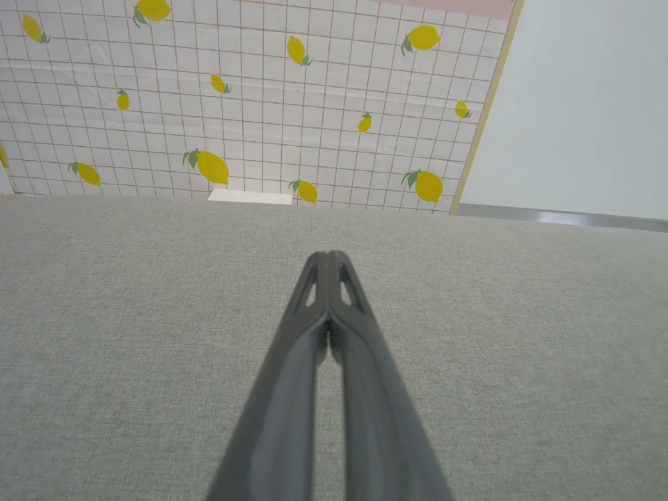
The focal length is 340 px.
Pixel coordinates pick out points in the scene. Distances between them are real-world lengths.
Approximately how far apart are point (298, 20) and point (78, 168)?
68.7cm

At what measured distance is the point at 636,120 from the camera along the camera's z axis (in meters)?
1.06

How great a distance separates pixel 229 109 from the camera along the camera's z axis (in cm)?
79.5

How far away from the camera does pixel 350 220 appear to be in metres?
0.40

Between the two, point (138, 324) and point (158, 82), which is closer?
point (138, 324)

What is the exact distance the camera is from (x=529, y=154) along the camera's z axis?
1.10 meters

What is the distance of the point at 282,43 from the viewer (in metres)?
0.73

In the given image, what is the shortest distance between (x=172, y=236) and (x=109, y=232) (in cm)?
6.5

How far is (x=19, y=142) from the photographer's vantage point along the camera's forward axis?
2.636 ft

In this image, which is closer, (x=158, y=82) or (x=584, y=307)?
(x=584, y=307)

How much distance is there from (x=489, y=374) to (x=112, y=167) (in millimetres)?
982

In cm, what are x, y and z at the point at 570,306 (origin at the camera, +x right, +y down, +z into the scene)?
(20.5, 4.9, 30.4)

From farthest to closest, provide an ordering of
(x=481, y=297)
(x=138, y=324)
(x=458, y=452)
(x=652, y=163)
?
(x=652, y=163) > (x=481, y=297) > (x=138, y=324) > (x=458, y=452)

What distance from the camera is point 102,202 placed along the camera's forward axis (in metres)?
0.38

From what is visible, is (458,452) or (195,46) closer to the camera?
(458,452)

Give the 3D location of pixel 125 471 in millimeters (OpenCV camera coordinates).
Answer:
(-102, 109, 160)

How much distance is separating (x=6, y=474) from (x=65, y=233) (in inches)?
9.30

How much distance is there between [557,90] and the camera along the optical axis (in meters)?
0.99

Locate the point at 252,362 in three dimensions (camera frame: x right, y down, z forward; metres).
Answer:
(-0.052, 0.072, 0.217)

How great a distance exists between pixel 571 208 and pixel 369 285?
1.25 metres

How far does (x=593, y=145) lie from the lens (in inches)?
43.12

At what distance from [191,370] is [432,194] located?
86.3 cm

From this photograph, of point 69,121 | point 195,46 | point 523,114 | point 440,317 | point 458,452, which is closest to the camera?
point 458,452
